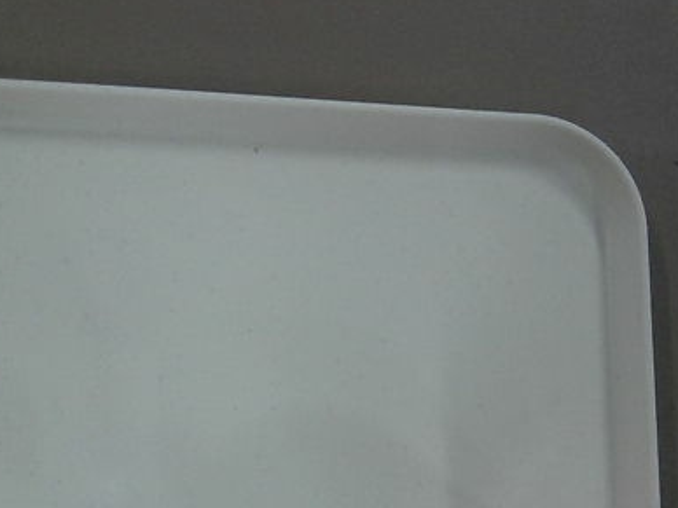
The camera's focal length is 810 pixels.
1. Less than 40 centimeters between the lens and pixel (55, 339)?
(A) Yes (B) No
(A)
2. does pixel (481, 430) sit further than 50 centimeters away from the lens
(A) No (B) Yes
(A)
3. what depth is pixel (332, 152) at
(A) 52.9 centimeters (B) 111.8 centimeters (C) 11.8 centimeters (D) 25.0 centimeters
(D)
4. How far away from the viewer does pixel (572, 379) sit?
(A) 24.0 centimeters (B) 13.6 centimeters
(A)
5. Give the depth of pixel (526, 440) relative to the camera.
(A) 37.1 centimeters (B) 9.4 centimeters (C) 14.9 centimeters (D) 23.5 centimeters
(D)
